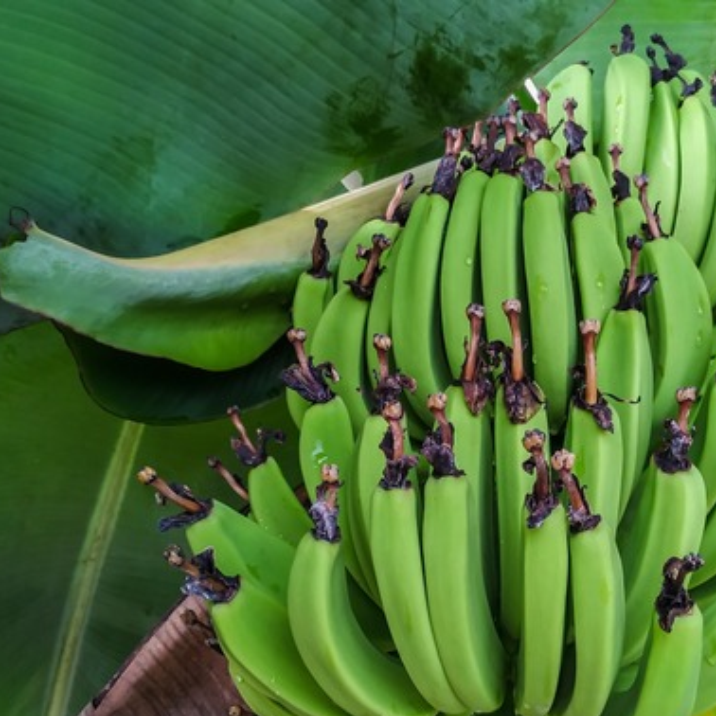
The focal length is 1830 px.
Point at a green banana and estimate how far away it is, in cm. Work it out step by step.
Position in the image: (510, 466)
Opposite edges: (510, 641), (518, 304)
Size in the image = √((518 − 510)² + (641 − 304)²) = 337 px
Physical size ≈ 18.3 cm
Distance from the camera = focal length × physical size ÷ size in the image = 1830 × 18.3 ÷ 337 = 99.4 cm
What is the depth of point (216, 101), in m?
1.21
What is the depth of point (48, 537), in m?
1.42
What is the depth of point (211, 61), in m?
1.20
